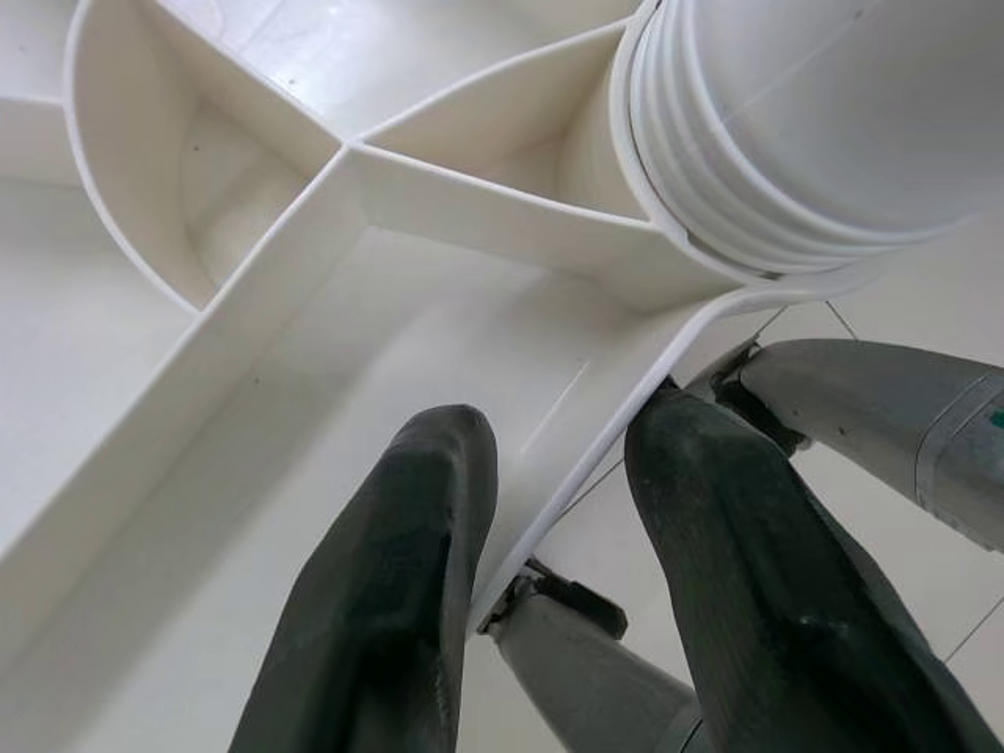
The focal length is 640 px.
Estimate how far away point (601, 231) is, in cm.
10.1
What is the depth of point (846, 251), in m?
0.09
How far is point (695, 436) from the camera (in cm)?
7.9
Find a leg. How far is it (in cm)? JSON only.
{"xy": [769, 565], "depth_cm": 6.1}
